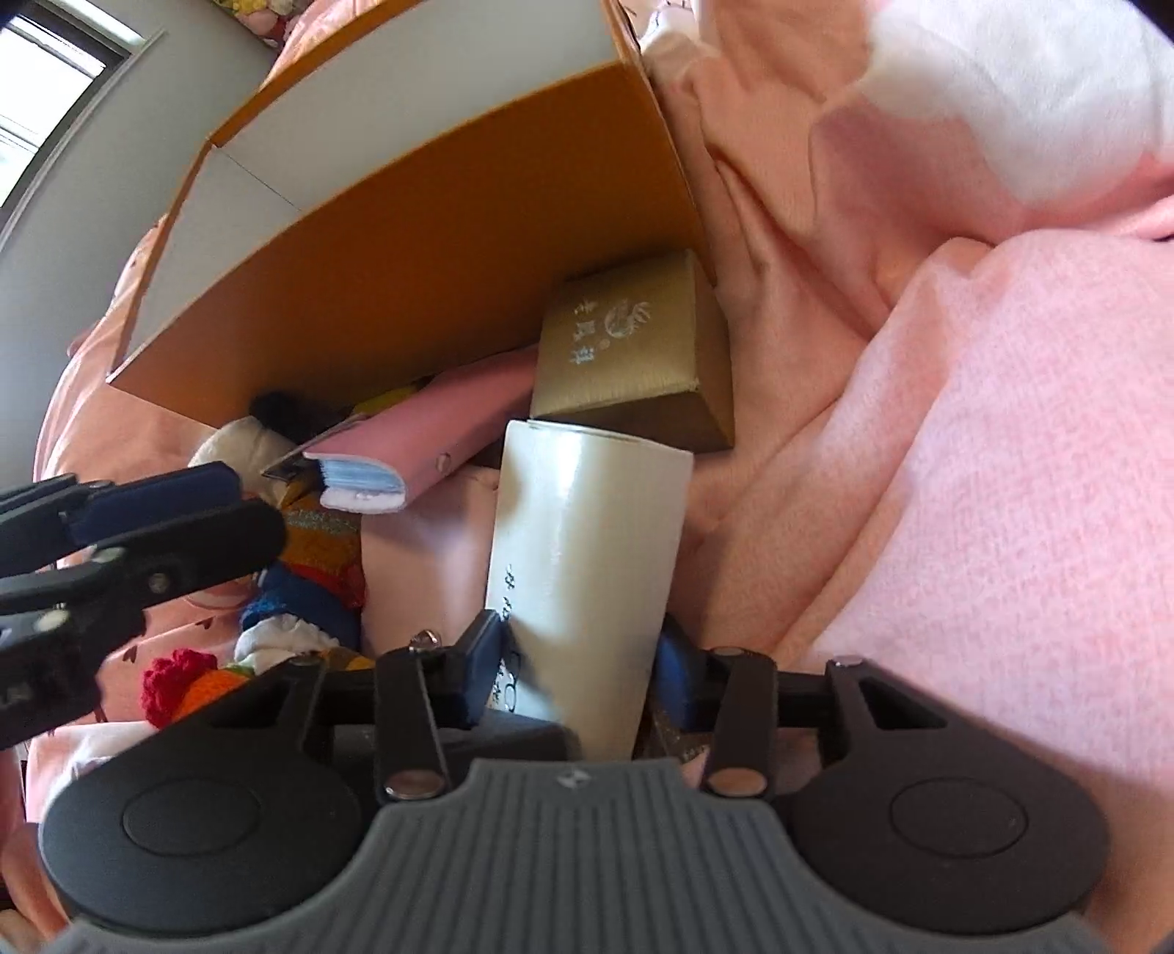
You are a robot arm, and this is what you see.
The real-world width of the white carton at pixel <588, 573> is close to 0.042 meters.
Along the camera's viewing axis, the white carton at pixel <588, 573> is 0.112 meters out.
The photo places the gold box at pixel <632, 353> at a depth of 0.168 meters.
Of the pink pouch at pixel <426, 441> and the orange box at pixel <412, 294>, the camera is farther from the orange box.
